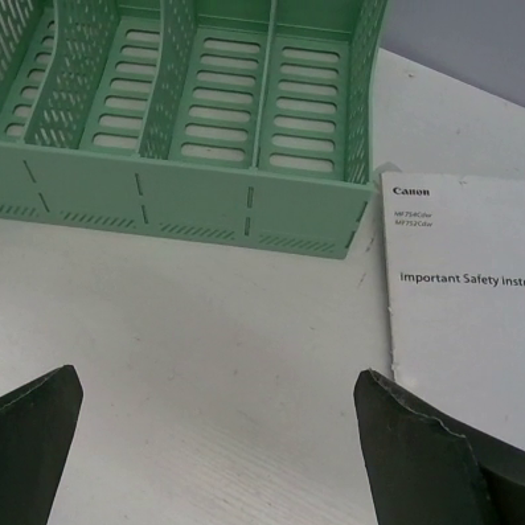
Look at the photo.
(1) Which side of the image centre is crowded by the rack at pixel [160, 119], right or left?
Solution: left
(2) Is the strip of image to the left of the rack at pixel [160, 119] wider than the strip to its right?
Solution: no
